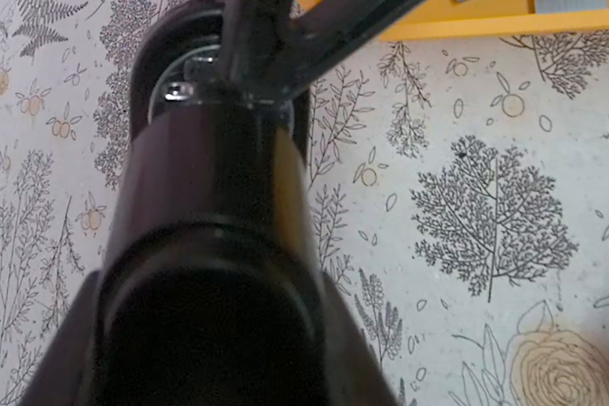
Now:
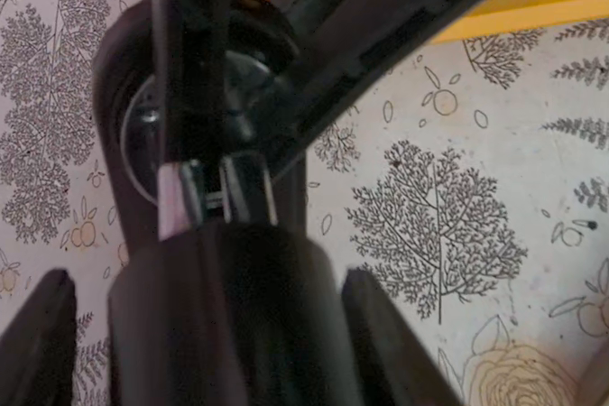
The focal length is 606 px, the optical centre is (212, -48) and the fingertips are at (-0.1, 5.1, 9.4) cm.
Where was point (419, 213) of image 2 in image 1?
[479, 201]
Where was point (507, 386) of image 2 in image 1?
[547, 366]
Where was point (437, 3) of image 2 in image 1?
out of view
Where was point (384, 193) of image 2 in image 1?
[448, 180]
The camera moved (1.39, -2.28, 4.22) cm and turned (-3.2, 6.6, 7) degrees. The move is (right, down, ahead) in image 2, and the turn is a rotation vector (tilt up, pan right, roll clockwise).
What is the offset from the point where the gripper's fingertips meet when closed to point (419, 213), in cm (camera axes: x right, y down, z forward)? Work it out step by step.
Same point in image 1: (479, 201)
Lens distortion: small
With the camera's turn undone = (479, 201) rotated by (3.2, -6.6, -7) degrees = (419, 125)
Shift in y = 125 - 213 = -88 px
Pixels from centre = 125 - (-48) = 173 px
Depth = (focal length * move down - pixels from centre * move ahead) / shift = (606 * (-2.28) - 173 * 4.22) / (-88) = (-1381.68 - 730.06) / (-88) = -2111.74 / (-88) = 24.0 cm
Right of the camera ~ 8.3 cm
Down from the camera ~ 9.6 cm
Offset = (right, down, depth) - fingertips = (8.3, 9.6, 24.0) - (-0.1, 5.1, 9.4) = (8.4, 4.5, 14.6) cm
Is that point where the fingertips would close? no
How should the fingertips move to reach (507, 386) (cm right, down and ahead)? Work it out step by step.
Same point in image 1: (547, 366)
Lens distortion: small
With the camera's turn undone = (547, 366) rotated by (3.2, -6.6, -7) degrees = (493, 261)
Shift in y = 261 - 386 = -125 px
Pixels from centre = 261 - (-48) = 309 px
Depth = (focal length * move down - pixels from centre * move ahead) / shift = (606 * (-2.28) - 309 * 4.22) / (-125) = (-1381.68 - 1303.98) / (-125) = -2685.66 / (-125) = 21.5 cm
Right of the camera ~ 10.5 cm
Down from the camera ~ 14.4 cm
Offset = (right, down, depth) - fingertips = (10.5, 14.4, 21.5) - (-0.1, 5.1, 9.4) = (10.6, 9.3, 12.1) cm
Is that point where the fingertips would close? no
